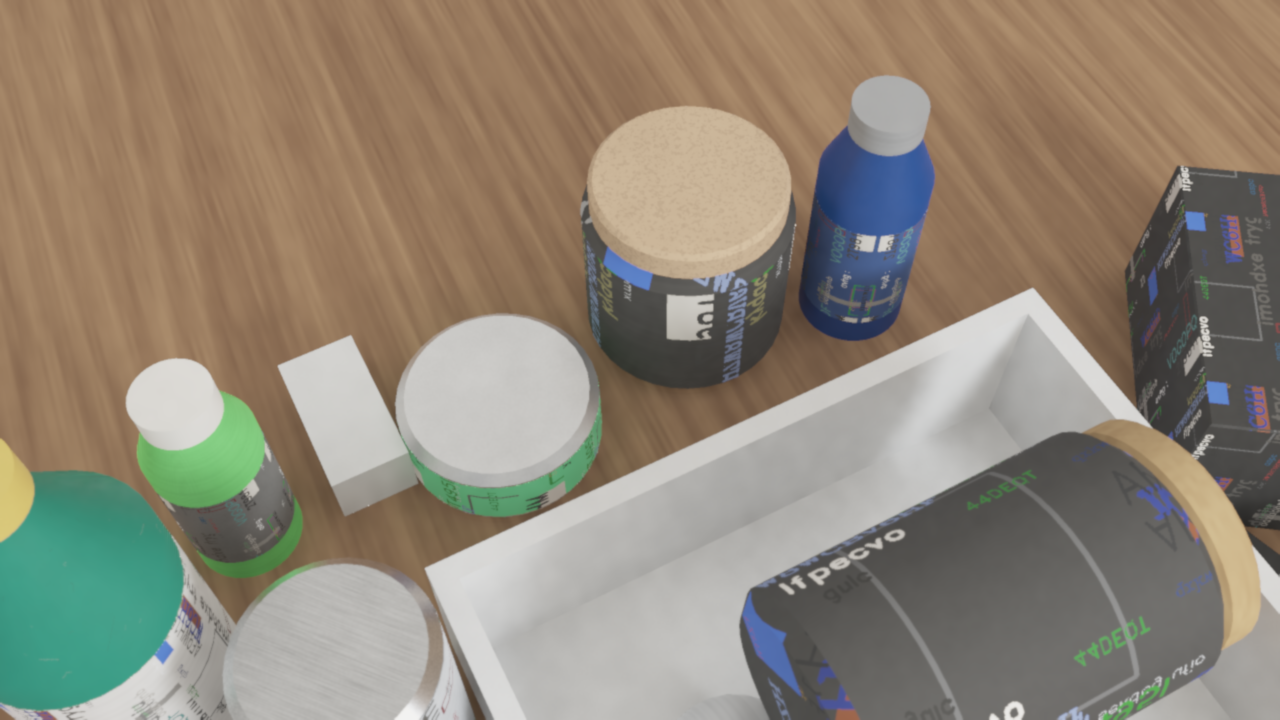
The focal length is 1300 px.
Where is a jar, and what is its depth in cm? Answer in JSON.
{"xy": [687, 245], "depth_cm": 50.5}
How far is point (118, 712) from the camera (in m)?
0.40
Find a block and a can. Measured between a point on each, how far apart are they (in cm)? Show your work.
Block: pixel (349, 425), depth ~ 54.1 cm
Can: pixel (500, 414), depth ~ 53.4 cm
Difference in the image plane ~ 6.4 cm
Depth difference = 54.1 - 53.4 = 0.7 cm
Distance = sqrt(difference in the image plane**2 + depth difference**2) = sqrt(6.4**2 + 0.7**2) = 6.4 cm
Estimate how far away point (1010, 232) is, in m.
0.63
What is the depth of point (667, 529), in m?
0.51
